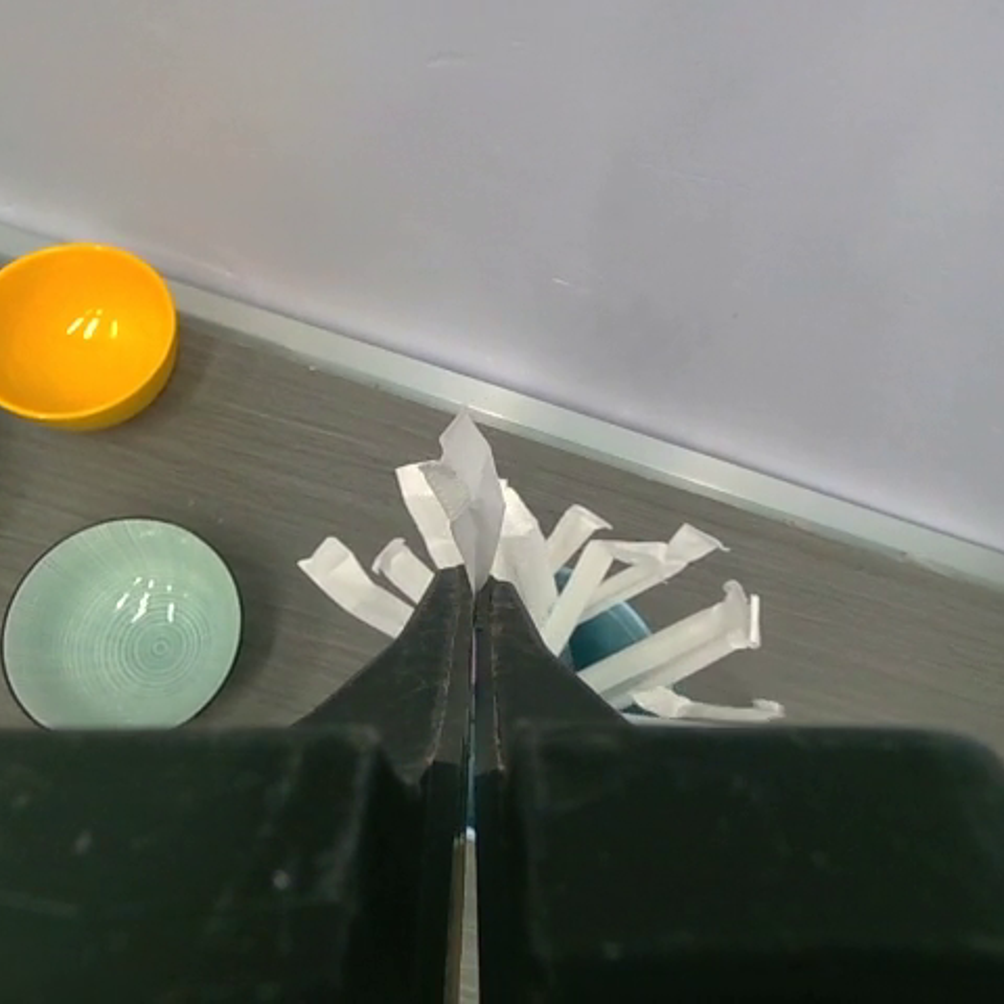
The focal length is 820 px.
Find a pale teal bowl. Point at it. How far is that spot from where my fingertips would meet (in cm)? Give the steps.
Where the fingertips would meet: at (473, 600), depth ≈ 14.9 cm
Pale teal bowl: at (124, 622), depth ≈ 42.5 cm
Ahead = object depth - fingertip depth = 42.5 - 14.9 = 27.6 cm
Right of the fingertips ≈ -18.7 cm
Down from the fingertips ≈ 4.5 cm
Total distance = √(ahead² + right² + down²) = √(27.6² + (-18.7)² + 4.5²) = 33.6 cm
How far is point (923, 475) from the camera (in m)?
0.492
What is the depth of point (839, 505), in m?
0.532
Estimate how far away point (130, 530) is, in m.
0.414
